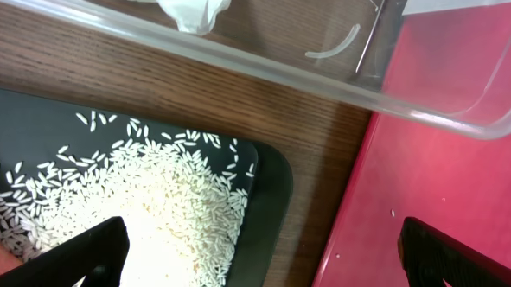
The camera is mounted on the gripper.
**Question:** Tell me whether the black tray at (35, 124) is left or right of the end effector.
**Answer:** Left.

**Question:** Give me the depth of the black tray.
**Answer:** 5.8 in.

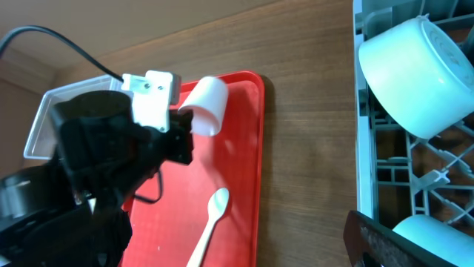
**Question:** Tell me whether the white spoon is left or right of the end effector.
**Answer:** Left.

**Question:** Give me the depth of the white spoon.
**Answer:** 15.3 in.

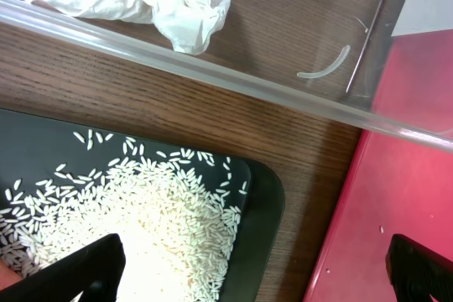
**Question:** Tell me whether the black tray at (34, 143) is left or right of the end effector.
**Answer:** Left.

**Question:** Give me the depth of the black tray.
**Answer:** 5.8 in.

